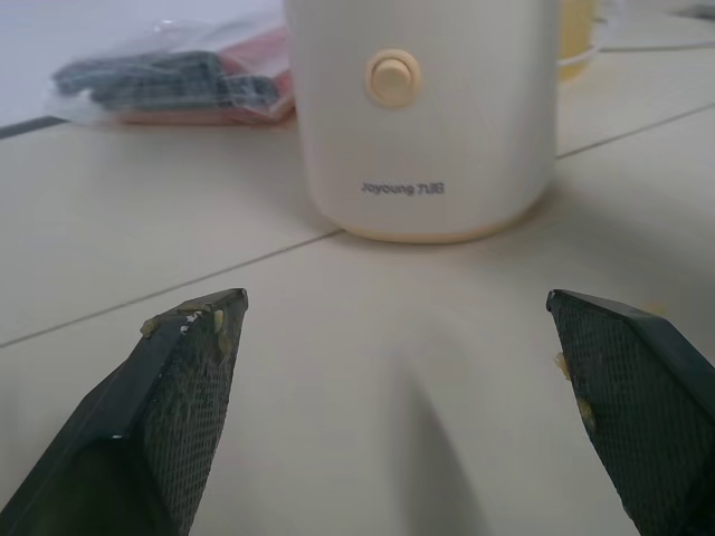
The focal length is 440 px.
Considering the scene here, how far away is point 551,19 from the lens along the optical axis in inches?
6.83

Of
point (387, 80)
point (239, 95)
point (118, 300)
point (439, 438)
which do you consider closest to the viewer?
point (439, 438)

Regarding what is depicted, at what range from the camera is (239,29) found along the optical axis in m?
0.424

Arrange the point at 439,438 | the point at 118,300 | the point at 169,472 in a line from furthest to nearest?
the point at 118,300 > the point at 439,438 > the point at 169,472

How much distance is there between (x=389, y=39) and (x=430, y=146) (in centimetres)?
4.5

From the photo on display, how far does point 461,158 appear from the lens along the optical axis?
19.0cm

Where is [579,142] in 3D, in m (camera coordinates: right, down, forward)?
(0.138, -0.078, 0.268)

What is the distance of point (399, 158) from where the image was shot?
0.193 metres

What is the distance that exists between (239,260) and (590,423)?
18.6 centimetres

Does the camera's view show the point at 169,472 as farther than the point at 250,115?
No

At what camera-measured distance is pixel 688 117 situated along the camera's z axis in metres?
0.269

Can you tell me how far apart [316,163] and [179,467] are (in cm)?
17.6

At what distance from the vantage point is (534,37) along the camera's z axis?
0.171 metres

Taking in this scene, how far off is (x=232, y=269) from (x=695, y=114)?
0.293 m

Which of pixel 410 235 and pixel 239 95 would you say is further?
pixel 239 95

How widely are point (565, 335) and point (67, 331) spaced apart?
0.717 ft

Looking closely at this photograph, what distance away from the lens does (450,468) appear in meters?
0.128

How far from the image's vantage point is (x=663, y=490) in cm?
6.4

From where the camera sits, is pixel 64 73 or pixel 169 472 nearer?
pixel 169 472

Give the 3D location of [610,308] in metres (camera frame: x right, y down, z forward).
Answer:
(0.047, 0.007, 0.080)

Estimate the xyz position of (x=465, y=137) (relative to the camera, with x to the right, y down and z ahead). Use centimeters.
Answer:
(4.7, -5.5, 18.5)

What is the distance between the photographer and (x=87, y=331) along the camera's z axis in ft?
0.687

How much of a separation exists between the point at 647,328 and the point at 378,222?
0.504 feet
